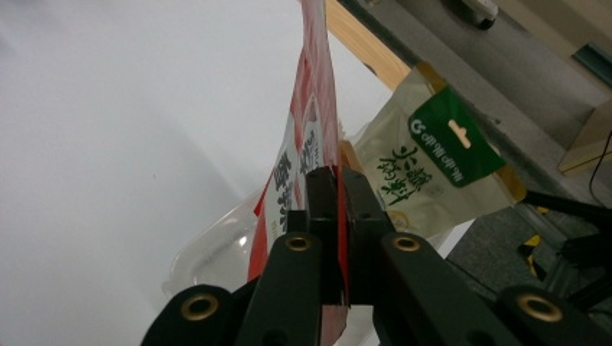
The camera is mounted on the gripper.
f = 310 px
Question: Seen through the back of a slide of this image, which side holds the packet at (442, 179), left or right?
Answer: left

Question: Which side border of the image, right or left, has less space between it and the packet at (442, 179)?
Answer: right

